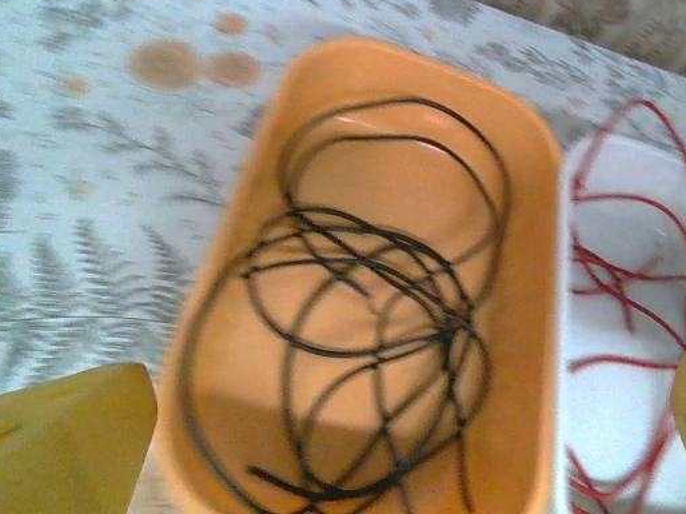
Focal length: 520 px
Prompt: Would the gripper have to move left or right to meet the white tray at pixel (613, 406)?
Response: right

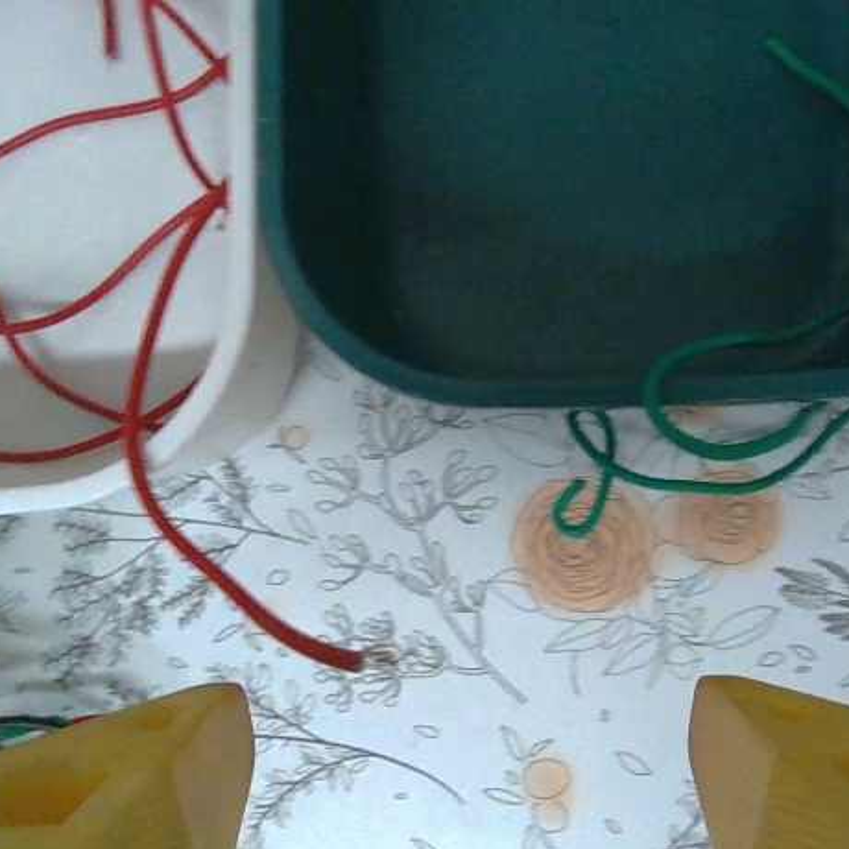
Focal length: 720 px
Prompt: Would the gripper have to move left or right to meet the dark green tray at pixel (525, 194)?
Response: right

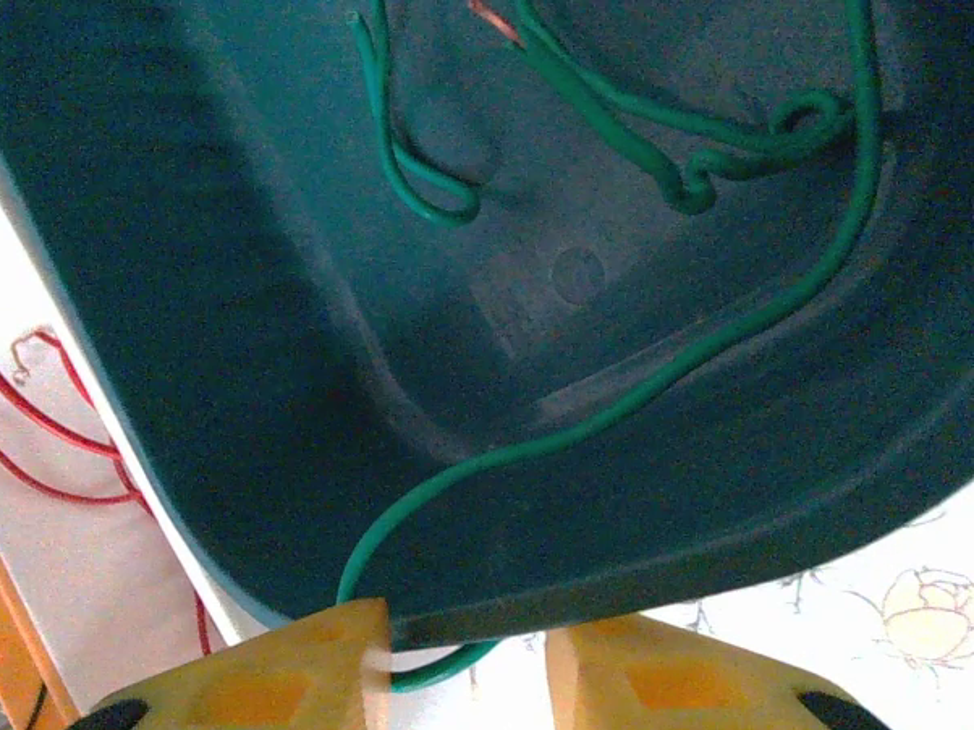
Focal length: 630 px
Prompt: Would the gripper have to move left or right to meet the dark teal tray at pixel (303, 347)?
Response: left

